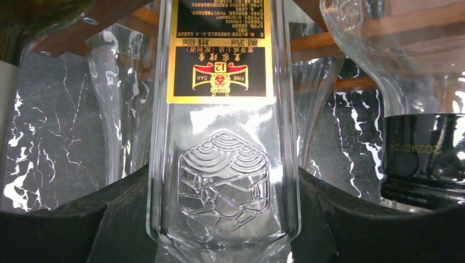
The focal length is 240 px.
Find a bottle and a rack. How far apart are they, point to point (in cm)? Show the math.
Bottle: at (223, 205), depth ≈ 9.5 cm
Rack: at (123, 12), depth ≈ 12.3 cm
Gap across the image ≈ 10.6 cm
Depth gap = 12.3 - 9.5 = 2.8 cm
Distance = √(gap across the image² + depth gap²) = √(10.6² + 2.8²) = 11.0 cm
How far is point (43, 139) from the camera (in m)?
0.283
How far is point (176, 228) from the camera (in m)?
0.095
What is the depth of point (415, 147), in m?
0.074
